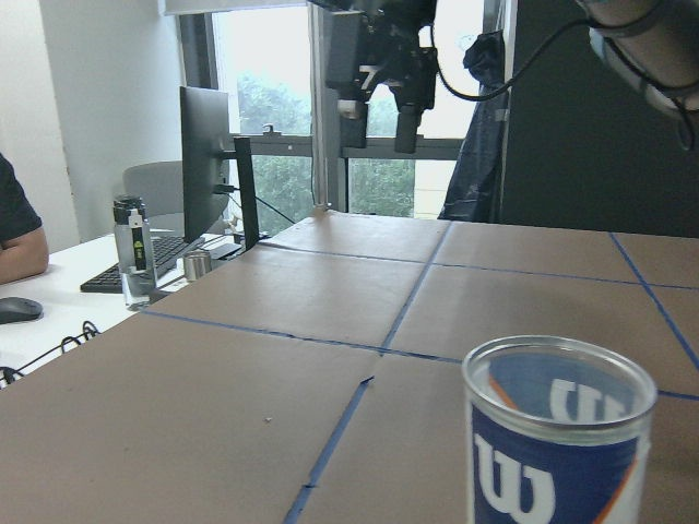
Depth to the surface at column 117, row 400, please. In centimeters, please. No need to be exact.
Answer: Roughly 57 centimeters
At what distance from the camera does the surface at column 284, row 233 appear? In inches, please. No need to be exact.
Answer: Roughly 51 inches
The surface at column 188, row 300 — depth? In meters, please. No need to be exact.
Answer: Roughly 0.86 meters
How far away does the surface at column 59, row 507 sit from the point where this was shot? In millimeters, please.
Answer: Roughly 423 millimeters
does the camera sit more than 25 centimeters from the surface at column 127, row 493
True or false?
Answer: True
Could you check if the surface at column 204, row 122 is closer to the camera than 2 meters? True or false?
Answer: True
